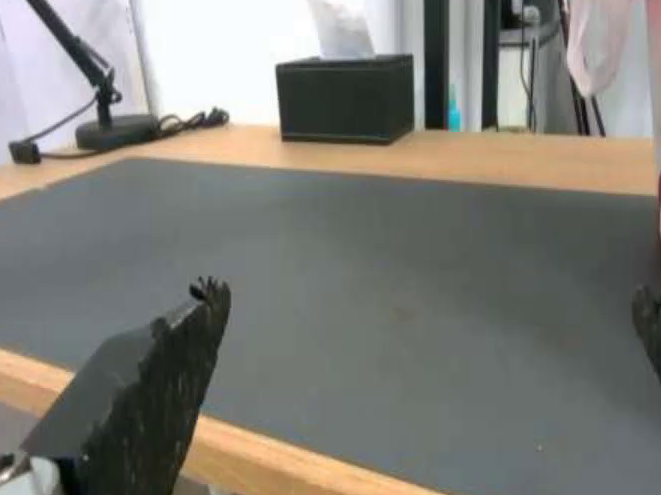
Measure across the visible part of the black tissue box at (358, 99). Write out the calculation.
Real size ≈ 22.7 cm
Edges: (278, 102), (413, 98)
Apparent size = √((413 − 278)² + (102 − 98)²) = 135 px
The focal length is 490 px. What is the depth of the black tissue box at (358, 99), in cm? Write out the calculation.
Depth = focal length × real size / apparent size = 490 × 22.7 / 135 = 82.4 cm
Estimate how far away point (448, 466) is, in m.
0.25
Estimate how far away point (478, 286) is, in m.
0.39
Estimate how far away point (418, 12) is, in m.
1.08
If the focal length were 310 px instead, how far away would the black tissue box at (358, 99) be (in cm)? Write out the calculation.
Depth = focal length × real size / apparent size = 310 × 22.7 / 135 = 52.1 cm
